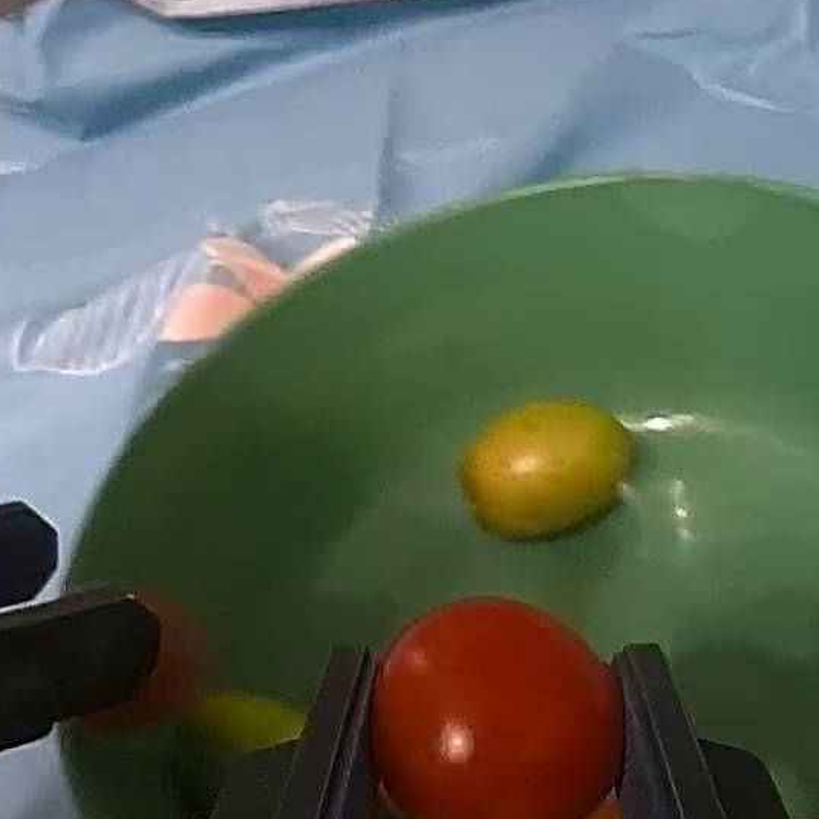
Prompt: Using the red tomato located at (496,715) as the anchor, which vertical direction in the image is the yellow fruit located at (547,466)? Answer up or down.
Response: up

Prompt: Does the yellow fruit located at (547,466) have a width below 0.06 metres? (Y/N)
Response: Y

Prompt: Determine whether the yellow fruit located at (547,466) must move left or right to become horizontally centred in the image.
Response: left

